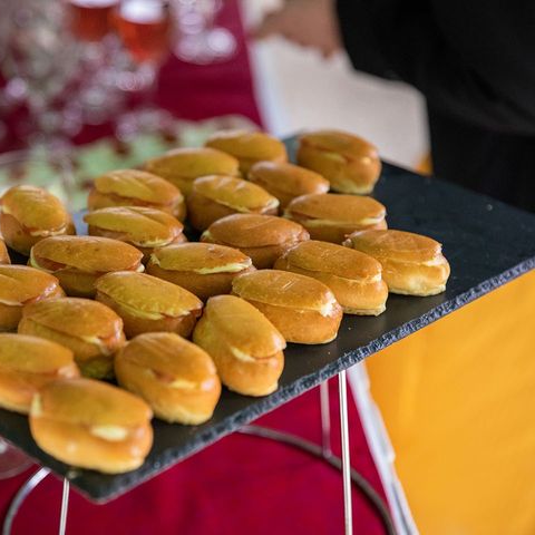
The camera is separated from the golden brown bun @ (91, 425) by 69.3 cm.
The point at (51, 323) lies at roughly 74.2 cm from the camera.
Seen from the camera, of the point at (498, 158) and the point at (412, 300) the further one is the point at (498, 158).
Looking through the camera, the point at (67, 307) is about 75.0 cm away.
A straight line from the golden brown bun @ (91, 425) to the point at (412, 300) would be 20.9 cm long.
